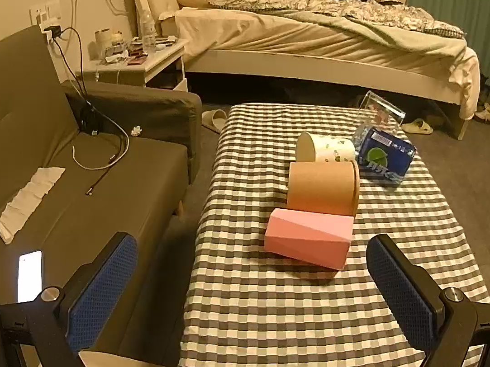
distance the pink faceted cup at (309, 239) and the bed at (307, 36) 1.319 m.
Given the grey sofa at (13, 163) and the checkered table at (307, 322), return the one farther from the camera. The grey sofa.
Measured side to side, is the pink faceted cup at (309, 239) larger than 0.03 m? Yes.
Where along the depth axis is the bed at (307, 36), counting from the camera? 1.364 m.
